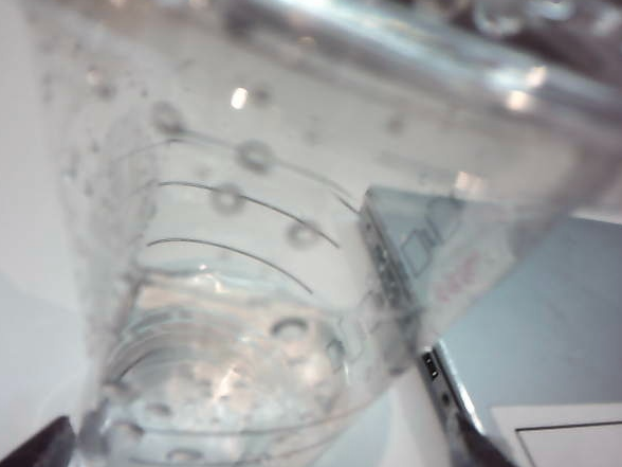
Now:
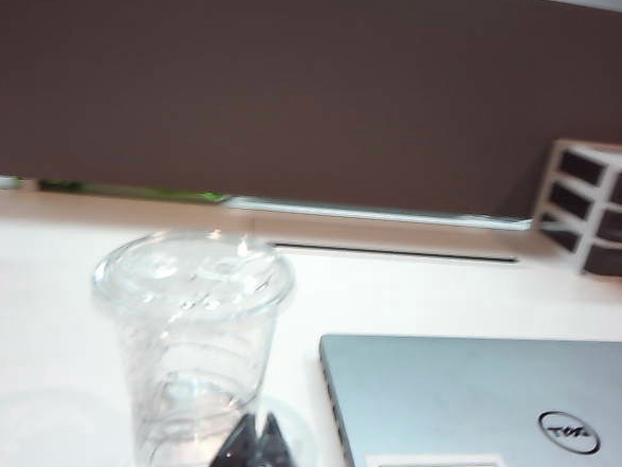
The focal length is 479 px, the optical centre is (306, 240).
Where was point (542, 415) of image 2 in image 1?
out of view
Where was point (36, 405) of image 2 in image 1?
out of view
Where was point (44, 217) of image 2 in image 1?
out of view
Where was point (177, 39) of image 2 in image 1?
out of view
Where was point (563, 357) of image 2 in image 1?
out of view
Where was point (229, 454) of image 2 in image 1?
on the gripper
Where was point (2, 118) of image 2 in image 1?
out of view
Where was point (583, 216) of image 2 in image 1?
out of view
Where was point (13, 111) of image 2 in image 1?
out of view
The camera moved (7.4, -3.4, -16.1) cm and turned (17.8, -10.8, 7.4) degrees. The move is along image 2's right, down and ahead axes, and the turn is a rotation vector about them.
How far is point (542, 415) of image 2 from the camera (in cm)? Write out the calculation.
Match in image 1: out of view, so can't triangulate
Estimated depth ≈ 34.7 cm
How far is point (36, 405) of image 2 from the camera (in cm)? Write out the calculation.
Match in image 1: out of view, so can't triangulate
Estimated depth ≈ 32.6 cm
